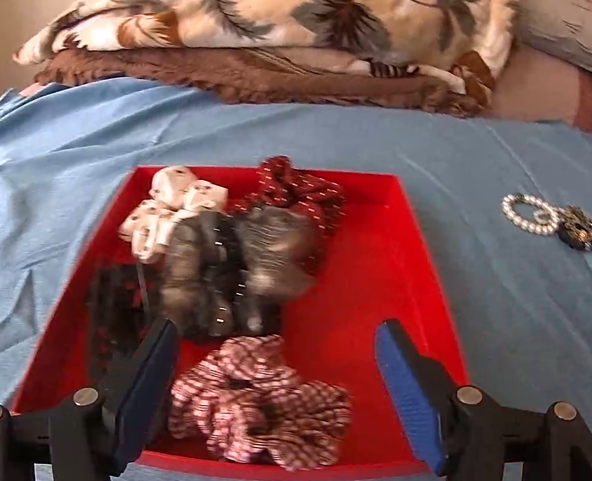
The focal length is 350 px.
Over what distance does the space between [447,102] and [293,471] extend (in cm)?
56.8

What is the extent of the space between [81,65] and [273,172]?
1.723ft

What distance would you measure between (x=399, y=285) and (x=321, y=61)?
374 millimetres

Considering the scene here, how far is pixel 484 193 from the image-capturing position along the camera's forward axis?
34.9 cm

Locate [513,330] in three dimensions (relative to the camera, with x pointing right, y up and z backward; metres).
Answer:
(0.162, -0.067, -0.221)

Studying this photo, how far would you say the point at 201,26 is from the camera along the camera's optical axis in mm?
432

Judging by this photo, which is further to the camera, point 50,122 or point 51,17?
point 51,17

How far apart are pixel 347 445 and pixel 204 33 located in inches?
20.27

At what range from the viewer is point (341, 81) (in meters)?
0.493

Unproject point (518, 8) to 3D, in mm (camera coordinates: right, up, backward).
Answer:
(355, 358, -381)

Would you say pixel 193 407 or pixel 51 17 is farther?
pixel 51 17

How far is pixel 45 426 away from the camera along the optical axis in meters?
0.059

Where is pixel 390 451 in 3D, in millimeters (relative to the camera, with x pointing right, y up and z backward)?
(52, -113, -160)

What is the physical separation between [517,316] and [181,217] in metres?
0.263

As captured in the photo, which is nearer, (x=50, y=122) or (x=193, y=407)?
(x=193, y=407)

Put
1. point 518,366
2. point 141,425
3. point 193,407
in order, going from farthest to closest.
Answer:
point 518,366, point 193,407, point 141,425

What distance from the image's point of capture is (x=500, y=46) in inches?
16.93

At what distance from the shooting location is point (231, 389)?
156 millimetres

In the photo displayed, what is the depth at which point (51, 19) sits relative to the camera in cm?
64.5

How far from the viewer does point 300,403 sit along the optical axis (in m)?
0.149

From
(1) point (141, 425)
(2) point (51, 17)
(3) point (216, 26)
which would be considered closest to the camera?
(1) point (141, 425)

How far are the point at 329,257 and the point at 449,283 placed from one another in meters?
0.097

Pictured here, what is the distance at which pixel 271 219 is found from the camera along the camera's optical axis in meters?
0.213
